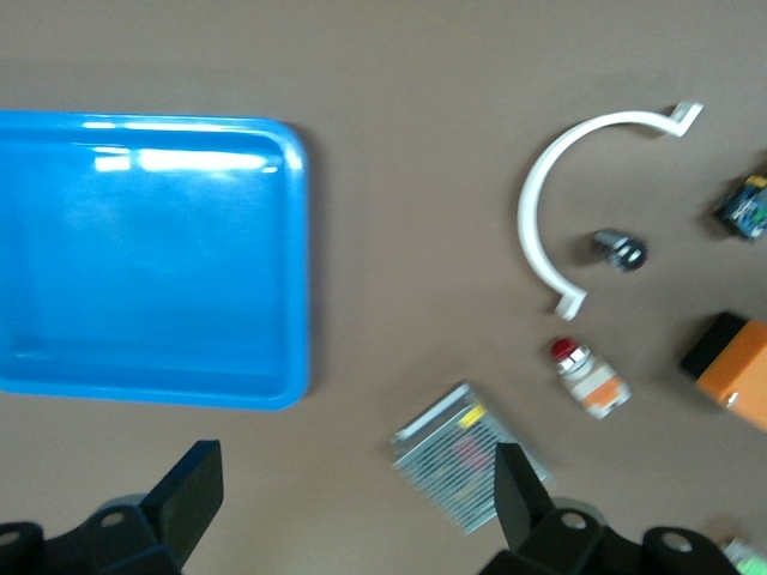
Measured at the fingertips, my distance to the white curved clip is 36.7 cm.
